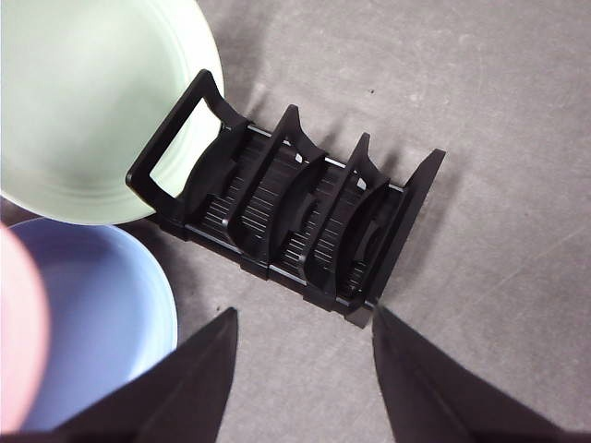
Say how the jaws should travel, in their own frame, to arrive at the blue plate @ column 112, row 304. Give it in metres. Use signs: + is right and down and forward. [-0.147, 0.105, 0.173]
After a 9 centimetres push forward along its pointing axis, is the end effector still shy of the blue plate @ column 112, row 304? yep
